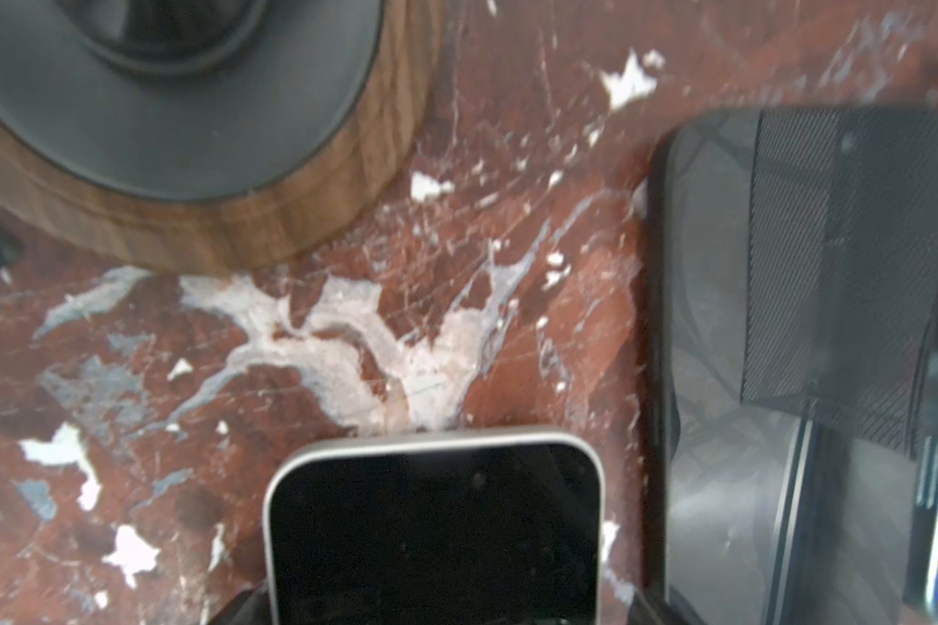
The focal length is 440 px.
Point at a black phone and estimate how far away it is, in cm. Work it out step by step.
Pixel: (433, 539)
Edge pixels: (269, 593), (598, 593)
Span in the image = 598 - 269 = 329 px
Real span: about 7.3 cm
Distance = focal length * real span / span in the image = 440 * 7.3 / 329 = 9.8 cm
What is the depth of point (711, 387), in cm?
10.0
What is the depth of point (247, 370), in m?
0.09
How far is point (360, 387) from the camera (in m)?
0.10
